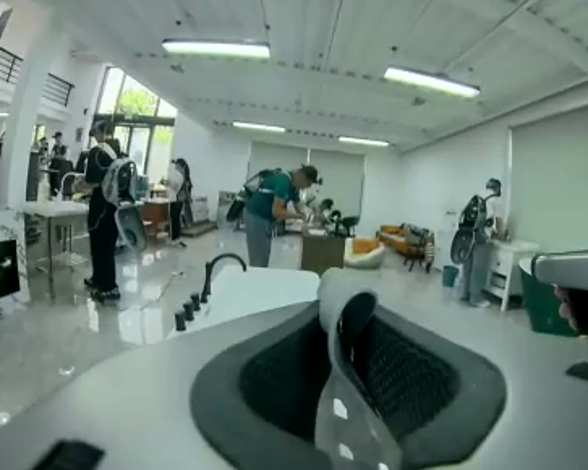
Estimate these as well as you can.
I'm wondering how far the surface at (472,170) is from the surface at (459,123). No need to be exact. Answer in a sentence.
Between the surface at (459,123) and the surface at (472,170), the distance is 0.9 m.
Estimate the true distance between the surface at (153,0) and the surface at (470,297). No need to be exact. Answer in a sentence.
A straight line from the surface at (153,0) to the surface at (470,297) would be 4.9 m long.
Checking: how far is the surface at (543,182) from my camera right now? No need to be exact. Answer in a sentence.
The surface at (543,182) lies at roughly 2.2 m from the camera.
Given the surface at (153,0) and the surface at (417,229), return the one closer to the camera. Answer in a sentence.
Of the surface at (153,0) and the surface at (417,229), the shallower in depth is the surface at (153,0).
